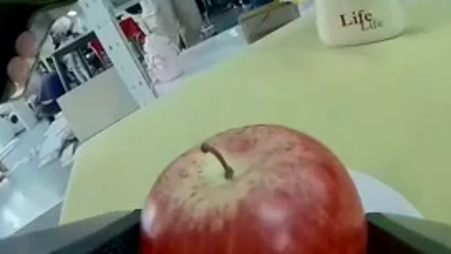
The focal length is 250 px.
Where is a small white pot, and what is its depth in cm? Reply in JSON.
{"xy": [363, 22], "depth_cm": 28.5}
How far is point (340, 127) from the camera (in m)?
0.190
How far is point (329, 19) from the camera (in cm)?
30.8
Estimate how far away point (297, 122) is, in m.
0.218
